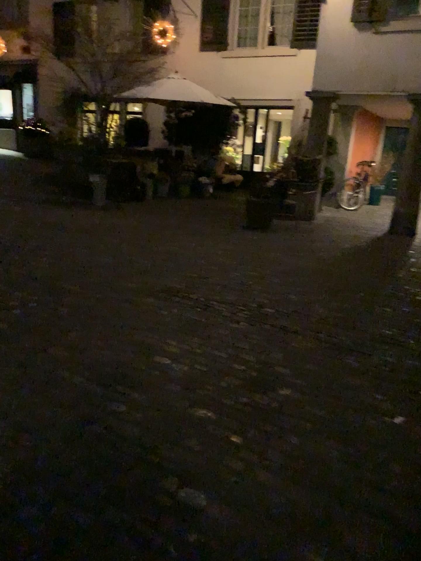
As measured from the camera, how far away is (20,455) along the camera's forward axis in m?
1.84

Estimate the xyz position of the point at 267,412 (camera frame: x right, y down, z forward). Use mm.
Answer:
(295, 703, 2375)

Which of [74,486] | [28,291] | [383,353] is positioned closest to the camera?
[74,486]

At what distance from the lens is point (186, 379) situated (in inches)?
103

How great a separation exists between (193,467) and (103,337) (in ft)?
4.31

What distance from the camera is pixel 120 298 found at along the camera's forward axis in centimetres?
373

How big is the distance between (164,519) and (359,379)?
162cm

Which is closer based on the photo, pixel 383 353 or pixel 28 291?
pixel 383 353

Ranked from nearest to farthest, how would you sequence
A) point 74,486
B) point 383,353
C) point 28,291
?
point 74,486 < point 383,353 < point 28,291

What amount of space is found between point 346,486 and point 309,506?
0.20m

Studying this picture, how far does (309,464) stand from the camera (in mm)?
1992

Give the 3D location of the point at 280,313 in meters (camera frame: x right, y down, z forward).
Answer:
(0.58, 0.32, 3.79)

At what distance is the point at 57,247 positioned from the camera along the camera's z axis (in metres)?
4.92

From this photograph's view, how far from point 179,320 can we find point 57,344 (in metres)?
0.93

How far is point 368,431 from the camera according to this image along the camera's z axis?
89.7 inches

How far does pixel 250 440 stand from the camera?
6.97 feet

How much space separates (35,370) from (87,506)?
3.40ft

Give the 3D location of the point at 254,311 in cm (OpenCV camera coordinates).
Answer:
(36, 30, 377)

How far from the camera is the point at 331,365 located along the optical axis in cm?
298

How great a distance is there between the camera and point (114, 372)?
260 cm

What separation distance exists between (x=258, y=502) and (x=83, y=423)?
0.86 meters

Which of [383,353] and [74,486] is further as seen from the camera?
[383,353]
